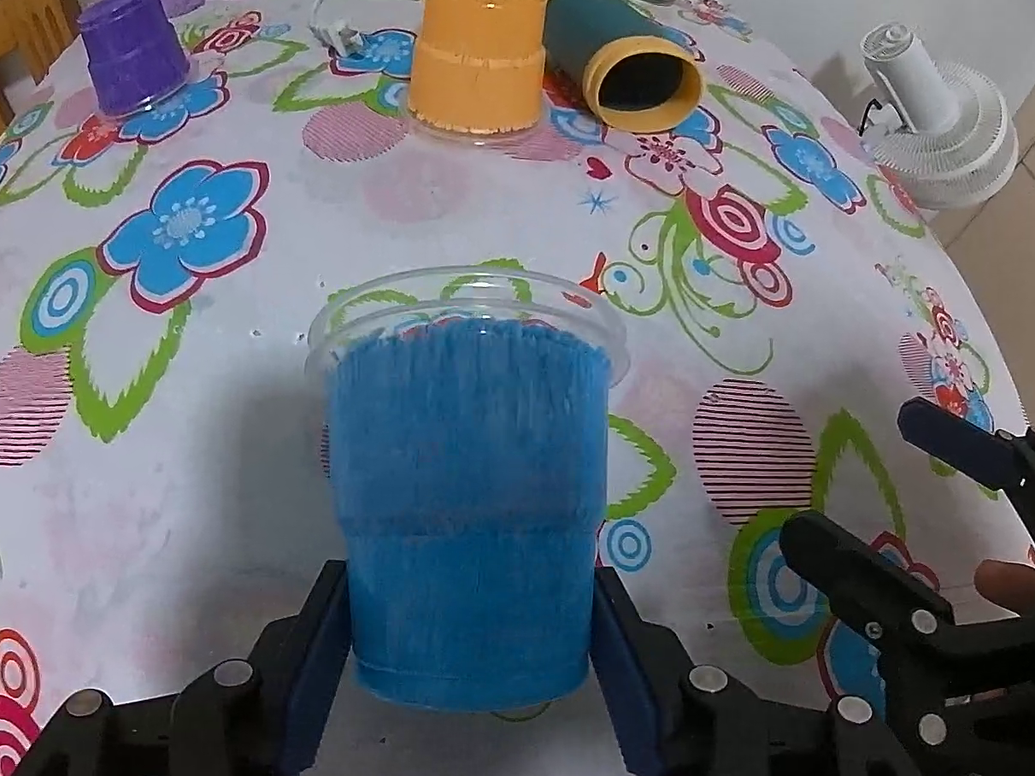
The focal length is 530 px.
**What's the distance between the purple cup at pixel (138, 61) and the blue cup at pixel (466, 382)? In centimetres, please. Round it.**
approx 31 centimetres

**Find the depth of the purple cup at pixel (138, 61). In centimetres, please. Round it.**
The purple cup at pixel (138, 61) sits about 21 centimetres away.

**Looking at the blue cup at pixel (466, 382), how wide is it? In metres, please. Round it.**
About 0.05 metres.

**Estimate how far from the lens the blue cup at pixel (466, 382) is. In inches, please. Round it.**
Its depth is about 4 inches.

